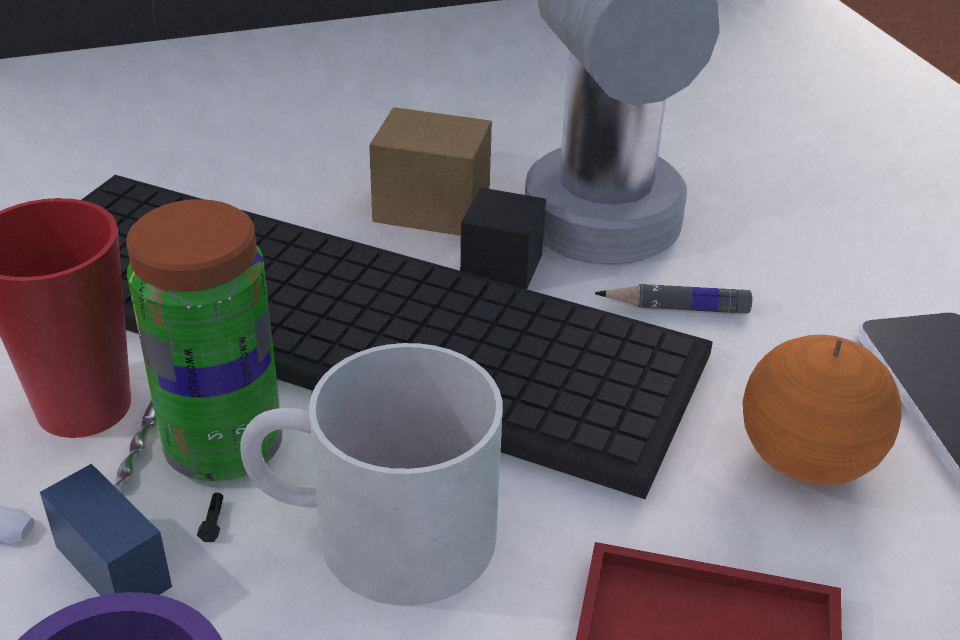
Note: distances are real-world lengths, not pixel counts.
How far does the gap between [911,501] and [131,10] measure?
29.48 inches

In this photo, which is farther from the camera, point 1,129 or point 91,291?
point 1,129

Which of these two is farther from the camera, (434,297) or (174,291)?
(434,297)

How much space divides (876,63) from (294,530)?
2.315 feet

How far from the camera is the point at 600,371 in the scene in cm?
66.2

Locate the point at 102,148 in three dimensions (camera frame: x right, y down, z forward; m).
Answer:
(-0.284, -0.129, 0.878)

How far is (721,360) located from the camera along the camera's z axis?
0.70 m

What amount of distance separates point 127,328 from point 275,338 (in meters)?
0.10

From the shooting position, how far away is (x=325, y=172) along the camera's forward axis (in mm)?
858

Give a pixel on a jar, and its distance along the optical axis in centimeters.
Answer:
(203, 333), 54.4 centimeters

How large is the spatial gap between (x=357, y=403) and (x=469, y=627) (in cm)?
12.0

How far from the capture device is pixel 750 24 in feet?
3.56

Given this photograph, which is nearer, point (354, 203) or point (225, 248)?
point (225, 248)

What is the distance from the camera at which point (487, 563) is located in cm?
56.9

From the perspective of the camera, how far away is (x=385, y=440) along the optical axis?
598mm

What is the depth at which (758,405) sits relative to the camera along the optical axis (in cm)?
59.6

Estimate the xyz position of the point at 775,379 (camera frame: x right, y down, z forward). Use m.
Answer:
(0.150, 0.030, 0.591)

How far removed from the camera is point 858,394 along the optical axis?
0.57 metres
